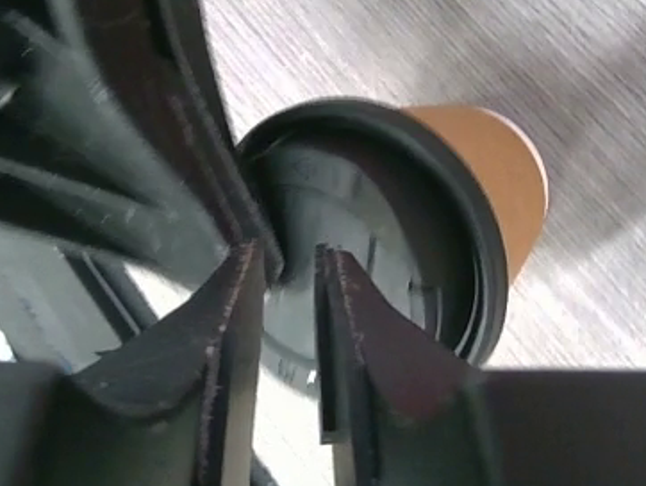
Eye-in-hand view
<question>From where this photo was taken, how far away is pixel (x=554, y=8)?</question>
<answer>23 cm</answer>
<question>what is distance of pixel (x=607, y=347) to the camera</question>
<answer>25 cm</answer>
<question>Farther one, pixel (x=523, y=226) or pixel (x=245, y=308)?</question>
<answer>Pixel (x=523, y=226)</answer>
<question>distance from camera to pixel (x=179, y=56)?</question>
<answer>14 cm</answer>
<question>Determine whether pixel (x=436, y=259) is positioned farther from the camera than pixel (x=268, y=399).</question>
<answer>No</answer>
<question>Report the point-to-point distance between pixel (x=436, y=259) and pixel (x=245, y=308).</question>
<answer>6 cm</answer>
<question>How much distance lies between pixel (x=523, y=226) and pixel (x=268, y=399), point to point?</question>
<answer>19 cm</answer>
<question>Roughly how far is pixel (x=179, y=56) from pixel (x=554, y=8) in the actual scene?</question>
<answer>14 cm</answer>
